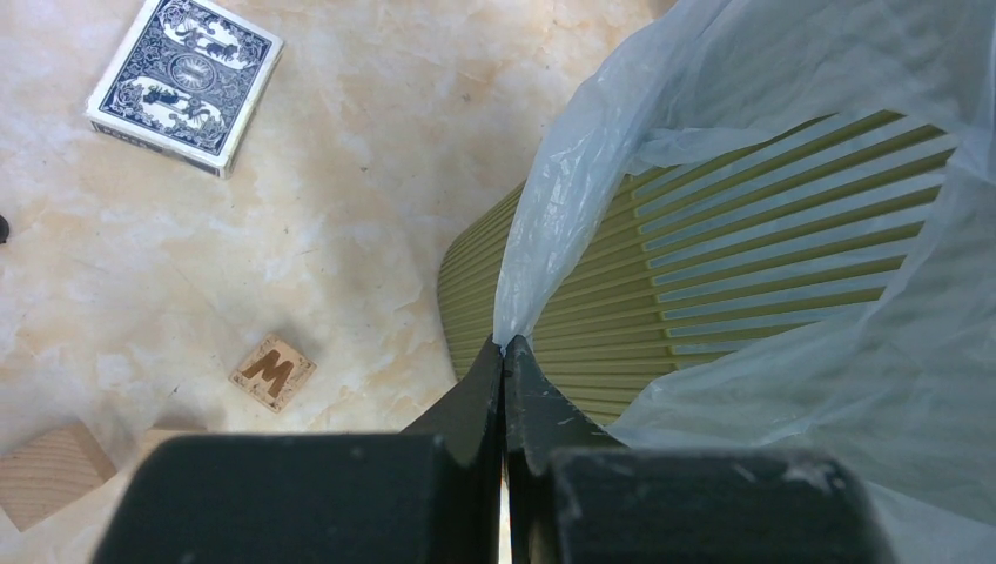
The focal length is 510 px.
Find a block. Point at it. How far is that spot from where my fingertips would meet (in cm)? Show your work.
Where the fingertips would meet: pixel (506, 348), depth ≈ 14.9 cm
Block: pixel (271, 375), depth ≈ 25.0 cm
Ahead = object depth − fingertip depth = 25.0 − 14.9 = 10.1 cm
Right of the fingertips ≈ -11.6 cm
Down from the fingertips ≈ 2.7 cm
Straight-line distance = √(ahead² + right² + down²) = √(10.1² + (-11.6)² + 2.7²) = 15.6 cm
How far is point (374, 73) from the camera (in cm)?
34.0
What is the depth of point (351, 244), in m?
0.312
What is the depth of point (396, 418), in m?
0.306
